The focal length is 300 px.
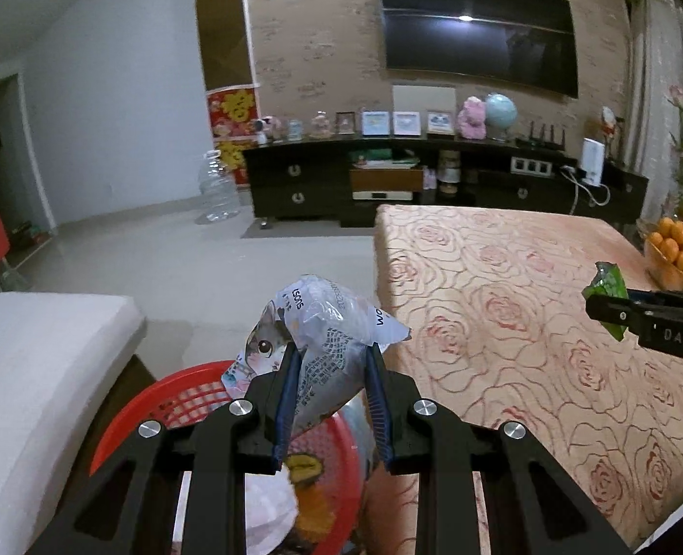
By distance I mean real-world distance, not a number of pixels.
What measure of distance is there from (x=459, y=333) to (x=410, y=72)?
1.62m

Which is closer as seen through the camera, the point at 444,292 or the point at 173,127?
the point at 444,292

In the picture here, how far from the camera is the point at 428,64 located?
1.24 m

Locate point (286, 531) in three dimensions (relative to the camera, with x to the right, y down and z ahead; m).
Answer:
(-0.042, 0.204, 0.174)

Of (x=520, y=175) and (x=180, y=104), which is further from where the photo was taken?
(x=180, y=104)

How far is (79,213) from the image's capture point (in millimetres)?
2047

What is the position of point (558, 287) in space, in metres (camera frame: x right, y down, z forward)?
(0.345, 0.015, 0.385)

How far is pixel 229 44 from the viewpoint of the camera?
4.263 ft

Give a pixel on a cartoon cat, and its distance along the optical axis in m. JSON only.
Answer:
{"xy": [324, 340], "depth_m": 0.109}

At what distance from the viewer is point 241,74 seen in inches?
55.85

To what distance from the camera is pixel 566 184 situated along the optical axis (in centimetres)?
115.2

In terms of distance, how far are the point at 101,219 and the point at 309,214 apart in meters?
2.14

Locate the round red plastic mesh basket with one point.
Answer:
[145, 403]

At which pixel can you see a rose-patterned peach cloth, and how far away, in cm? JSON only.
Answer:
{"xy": [523, 305], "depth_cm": 36.1}

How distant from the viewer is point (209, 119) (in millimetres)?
1606

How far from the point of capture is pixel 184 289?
114.8 centimetres

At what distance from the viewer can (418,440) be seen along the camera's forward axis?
69mm

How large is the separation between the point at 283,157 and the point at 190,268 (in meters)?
0.68

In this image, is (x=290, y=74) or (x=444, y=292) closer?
(x=444, y=292)

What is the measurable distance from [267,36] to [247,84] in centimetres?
33.6
